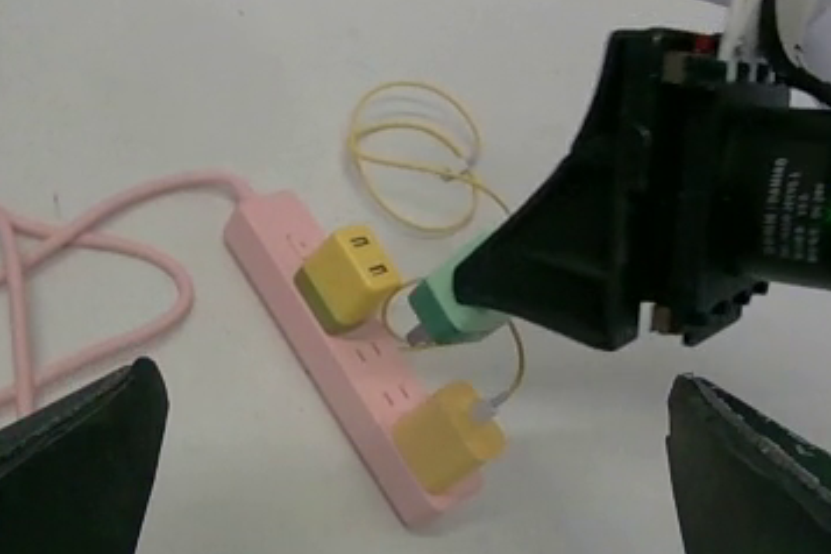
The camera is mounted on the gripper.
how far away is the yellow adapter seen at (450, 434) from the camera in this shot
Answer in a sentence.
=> The picture puts the yellow adapter seen at (450, 434) at a depth of 444 mm.
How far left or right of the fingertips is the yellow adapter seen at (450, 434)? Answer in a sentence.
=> Measured sideways from the fingers, the position of the yellow adapter seen at (450, 434) is 4 mm to the right.
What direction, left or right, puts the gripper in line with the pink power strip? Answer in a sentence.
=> In the photo, the pink power strip is found to the left of the gripper.
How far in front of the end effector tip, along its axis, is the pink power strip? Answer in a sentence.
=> Along the tool axis, the pink power strip sits beyond the tool tip by 188 mm.
